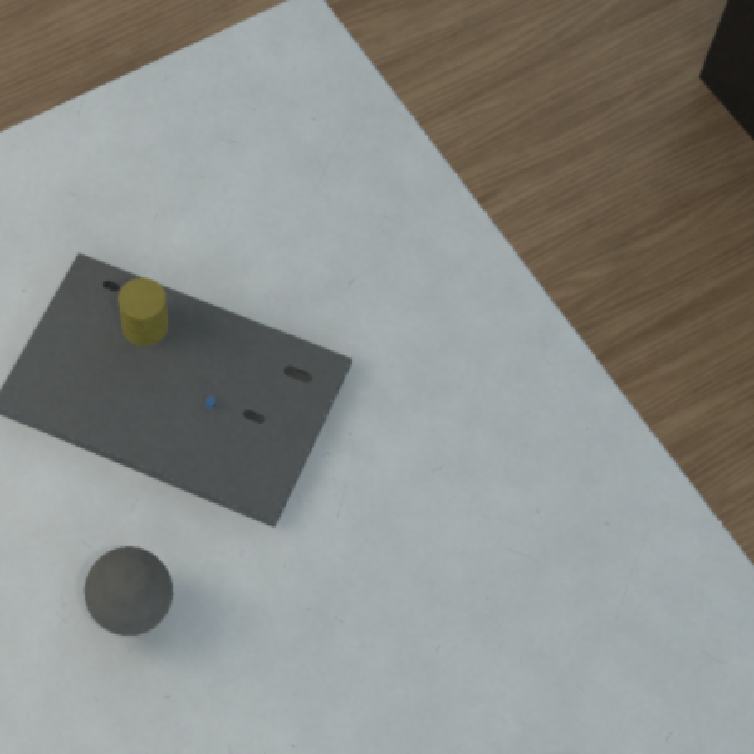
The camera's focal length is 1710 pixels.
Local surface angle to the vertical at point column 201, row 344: 90°
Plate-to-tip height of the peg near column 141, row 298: 40 mm
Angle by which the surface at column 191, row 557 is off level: 0°
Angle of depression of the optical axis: 63°
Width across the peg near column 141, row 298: 32 mm
